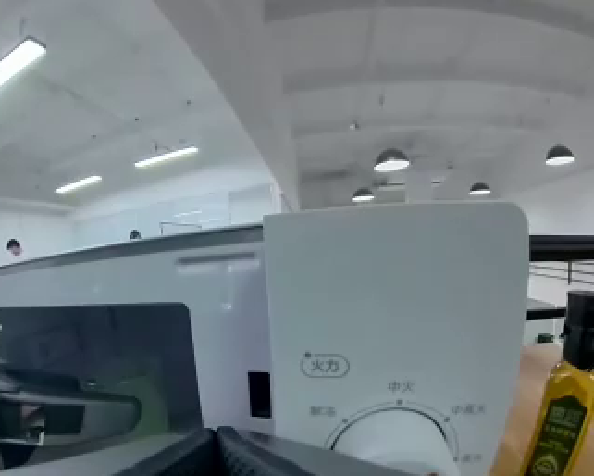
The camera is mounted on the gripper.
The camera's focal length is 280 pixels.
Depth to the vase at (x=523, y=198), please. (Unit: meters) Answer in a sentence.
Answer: There isn't a vase in this view.
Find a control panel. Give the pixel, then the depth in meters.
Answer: (x=395, y=350), 0.08 m
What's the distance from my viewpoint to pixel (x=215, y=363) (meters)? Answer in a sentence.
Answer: Seen from the camera, pixel (x=215, y=363) lies at a depth of 0.12 m.
